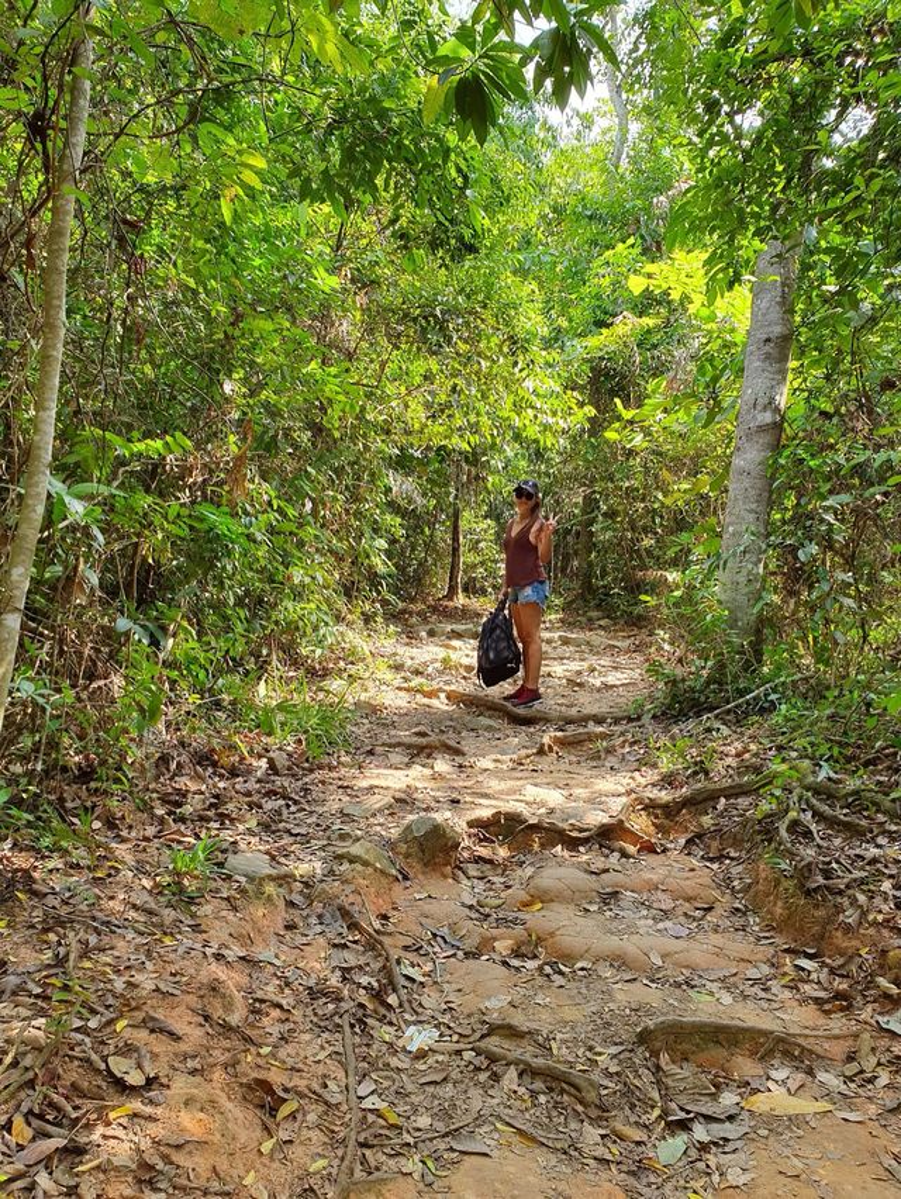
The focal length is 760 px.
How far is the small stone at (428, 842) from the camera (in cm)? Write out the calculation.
Edge pixels: (394, 842), (461, 842)
Physical span ≈ 35.0 cm
Span in pixels = 461 − 394 = 67 px
Distance from the camera = focal length × physical span ÷ span in pixels = 760 × 35.0 ÷ 67 = 397.0 cm
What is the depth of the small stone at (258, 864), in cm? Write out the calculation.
Edge pixels: (225, 870), (291, 872)
Physical span ≈ 30.3 cm
Span in pixels = √((291 − 225)² + (872 − 870)²) = 66 px
Distance from the camera = focal length × physical span ÷ span in pixels = 760 × 30.3 ÷ 66 = 348.9 cm
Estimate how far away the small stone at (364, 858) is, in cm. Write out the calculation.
Edge pixels: (335, 853), (399, 873)
Physical span ≈ 33.1 cm
Span in pixels = √((399 − 335)² + (873 − 853)²) = 67 px
Distance from the camera = focal length × physical span ÷ span in pixels = 760 × 33.1 ÷ 67 = 375.5 cm
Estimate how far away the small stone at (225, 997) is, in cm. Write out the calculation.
Edge pixels: (220, 969), (220, 1025)
Physical span ≈ 19.0 cm
Span in pixels = 1025 − 969 = 56 px
Distance from the camera = focal length × physical span ÷ span in pixels = 760 × 19.0 ÷ 56 = 257.9 cm
